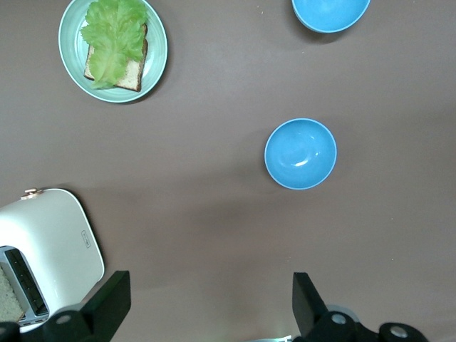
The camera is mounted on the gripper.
Query: Compute the distance along the gripper's forward axis from the finger tips to the blue bowl at <301, 149>. Give it in millimeters.
Result: 393 mm
Query: Give the lateral move that would center the gripper on the blue bowl at <301, 149>. Give it in millimeters.
Result: 152 mm right
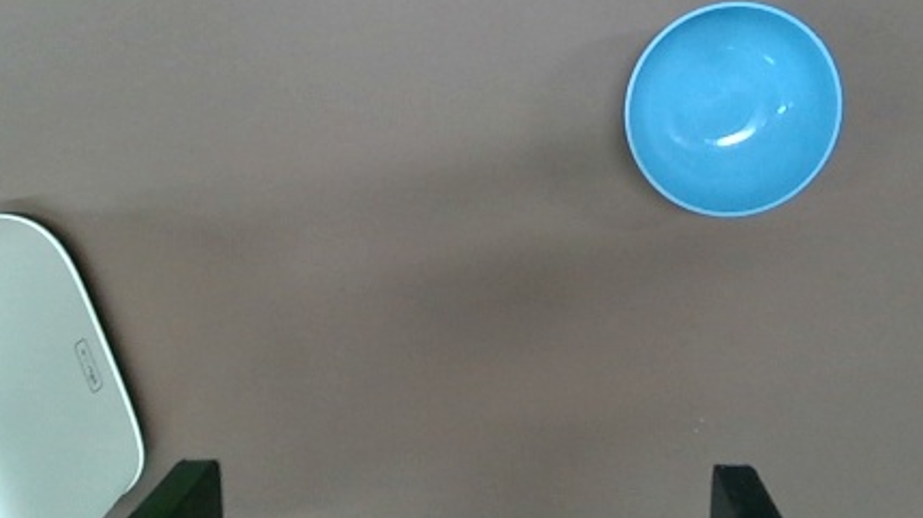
Query: Compute the distance along the gripper's forward axis from the finger tips to the blue bowl at <733, 97>. Give it in millimeters.
Result: 393 mm
Query: Give the lateral move that would center the gripper on the blue bowl at <733, 97>. Give it in millimeters.
Result: 149 mm right
